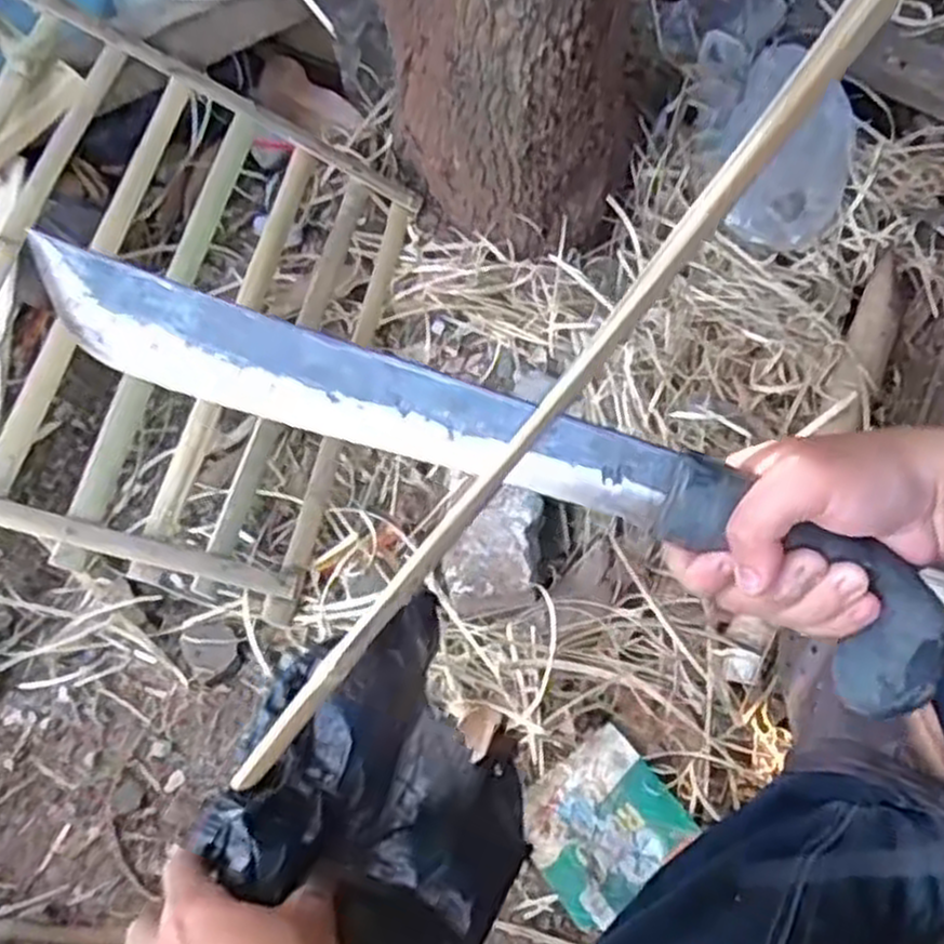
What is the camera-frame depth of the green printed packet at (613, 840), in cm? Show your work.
Edges: (541, 875), (654, 769)
Actual span across the view ≈ 12.1 cm
Apparent span = √((654 − 541)² + (875 − 769)²) = 155 px
Focal length ≈ 870 px
Distance = focal length × actual span ÷ apparent span = 870 × 12.1 ÷ 155 = 67.9 cm
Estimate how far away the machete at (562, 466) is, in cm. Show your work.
Edges: (27, 237), (943, 661)
Actual span across the view ≈ 41.6 cm
Apparent span = √((943 − 27)² + (661 − 237)²) = 1009 px
Distance = focal length × actual span ÷ apparent span = 870 × 41.6 ÷ 1009 = 35.9 cm
